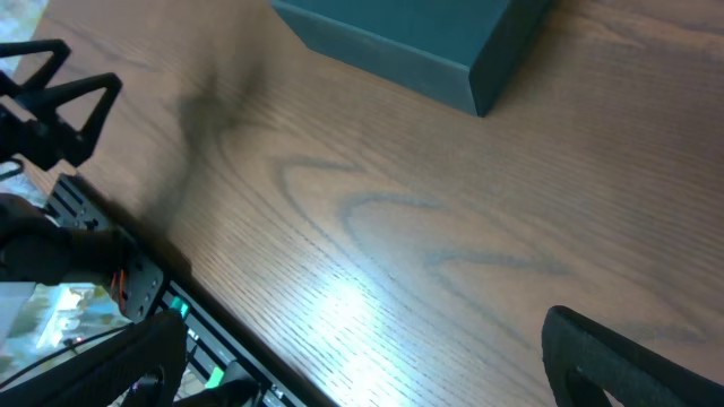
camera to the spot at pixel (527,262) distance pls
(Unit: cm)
28.4
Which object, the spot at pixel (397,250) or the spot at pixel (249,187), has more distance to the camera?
spot at pixel (249,187)
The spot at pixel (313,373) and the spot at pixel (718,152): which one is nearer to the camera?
spot at pixel (718,152)
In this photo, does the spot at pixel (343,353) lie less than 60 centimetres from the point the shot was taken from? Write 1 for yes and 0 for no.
1
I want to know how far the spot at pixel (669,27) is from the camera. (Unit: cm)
27.4
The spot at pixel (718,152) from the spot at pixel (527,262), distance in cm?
14.5
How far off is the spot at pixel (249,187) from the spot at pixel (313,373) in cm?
20.8
